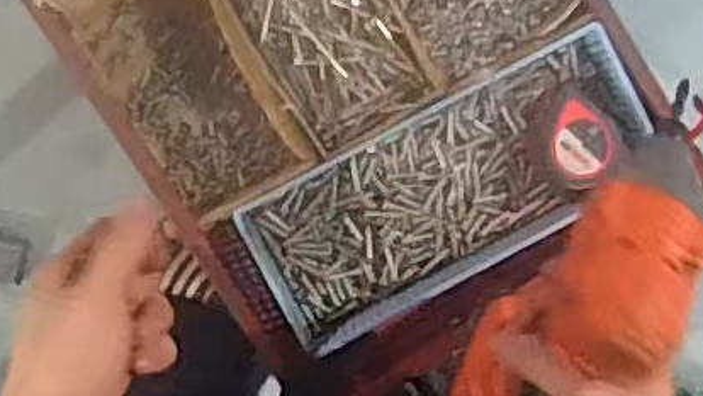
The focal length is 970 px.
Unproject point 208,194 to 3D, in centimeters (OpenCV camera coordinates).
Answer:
(-10.7, -0.3, 74.0)

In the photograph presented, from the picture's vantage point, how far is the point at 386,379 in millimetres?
745

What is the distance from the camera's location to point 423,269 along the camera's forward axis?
74.2 cm

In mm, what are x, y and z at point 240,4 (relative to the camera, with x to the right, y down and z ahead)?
(-79, -139, 698)

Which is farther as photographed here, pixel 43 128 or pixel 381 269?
pixel 43 128

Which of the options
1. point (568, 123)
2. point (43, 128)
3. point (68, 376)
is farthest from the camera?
point (43, 128)

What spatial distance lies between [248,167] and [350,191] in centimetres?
7.9

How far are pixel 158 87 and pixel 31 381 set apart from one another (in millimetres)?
328

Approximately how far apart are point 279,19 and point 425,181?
0.16 metres

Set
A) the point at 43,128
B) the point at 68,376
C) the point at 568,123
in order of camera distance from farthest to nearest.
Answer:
the point at 43,128, the point at 568,123, the point at 68,376

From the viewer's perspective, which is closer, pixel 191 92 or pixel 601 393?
pixel 601 393

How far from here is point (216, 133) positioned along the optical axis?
0.74m

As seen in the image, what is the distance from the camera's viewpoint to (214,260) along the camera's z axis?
692 mm

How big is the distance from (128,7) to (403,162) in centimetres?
23.4

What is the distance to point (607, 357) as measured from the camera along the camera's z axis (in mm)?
427

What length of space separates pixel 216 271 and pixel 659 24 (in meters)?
1.01

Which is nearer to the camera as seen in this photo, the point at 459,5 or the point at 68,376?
the point at 68,376

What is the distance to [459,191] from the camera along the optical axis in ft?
2.41

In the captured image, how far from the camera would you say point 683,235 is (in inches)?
17.51

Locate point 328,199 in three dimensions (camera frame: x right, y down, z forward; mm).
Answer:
(-17, 1, 740)

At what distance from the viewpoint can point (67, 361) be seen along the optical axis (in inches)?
18.31

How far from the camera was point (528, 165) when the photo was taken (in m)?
0.74

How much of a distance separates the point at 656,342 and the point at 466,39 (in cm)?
35.3
